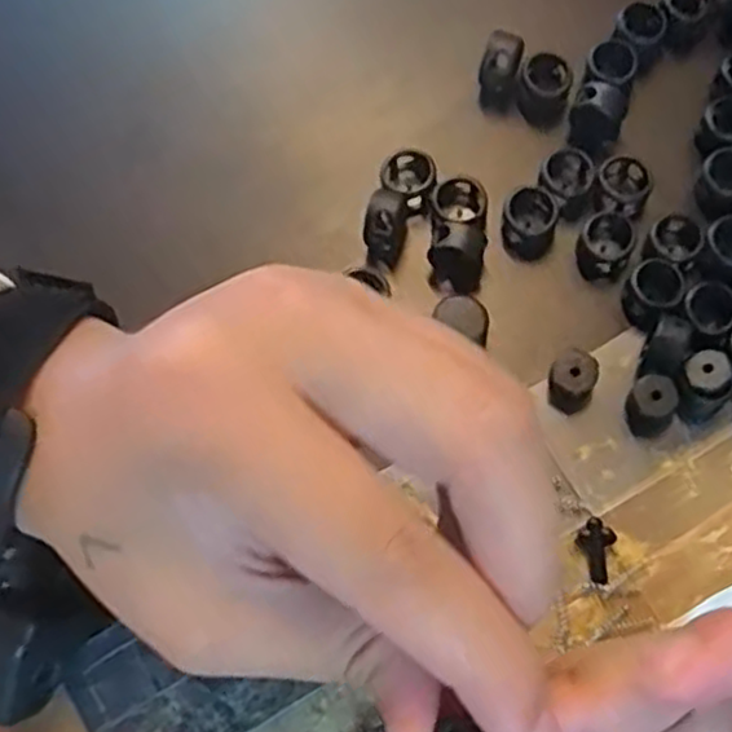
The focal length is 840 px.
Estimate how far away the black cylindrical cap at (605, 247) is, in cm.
26.0
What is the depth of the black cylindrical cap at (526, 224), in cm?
26.0
